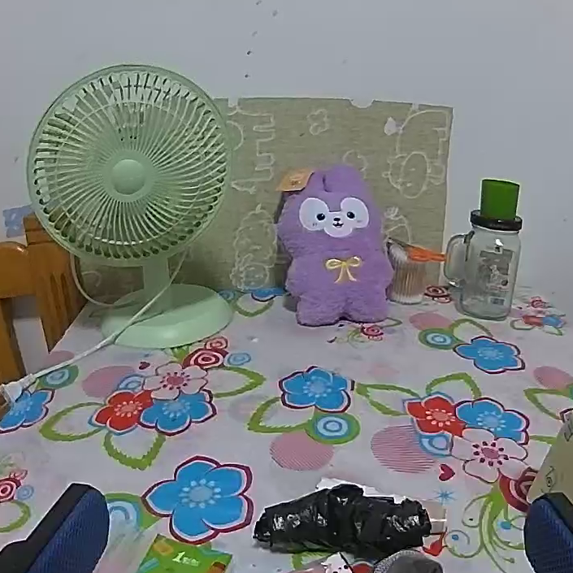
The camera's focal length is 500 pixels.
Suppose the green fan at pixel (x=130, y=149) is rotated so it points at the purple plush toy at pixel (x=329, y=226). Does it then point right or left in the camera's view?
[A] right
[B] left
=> A
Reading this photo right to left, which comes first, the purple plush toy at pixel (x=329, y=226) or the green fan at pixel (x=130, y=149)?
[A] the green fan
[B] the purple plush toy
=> B
